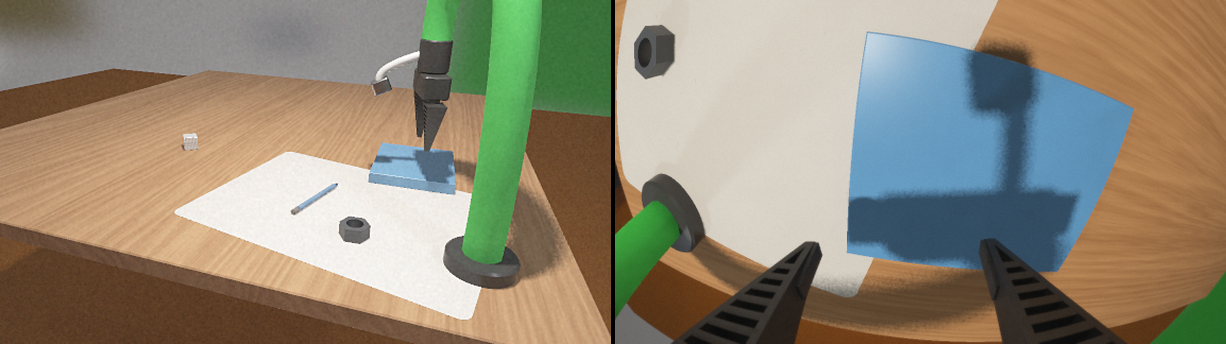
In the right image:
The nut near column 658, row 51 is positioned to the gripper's left.
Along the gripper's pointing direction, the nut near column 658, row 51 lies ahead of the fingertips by 6 cm.
